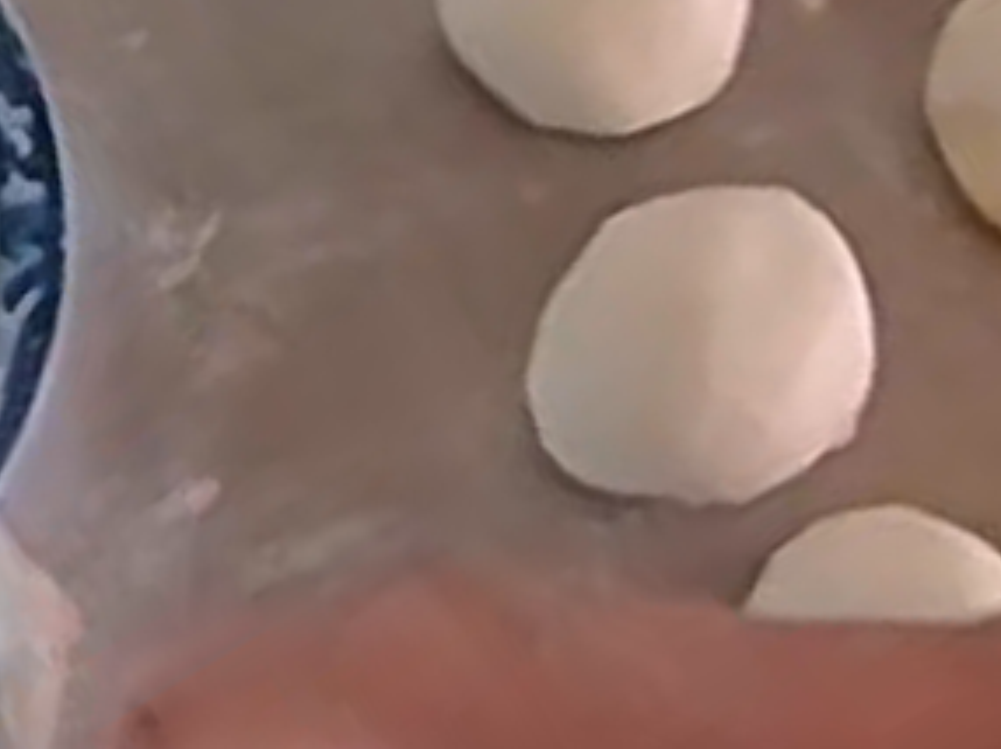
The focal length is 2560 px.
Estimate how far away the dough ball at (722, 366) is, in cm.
51.2
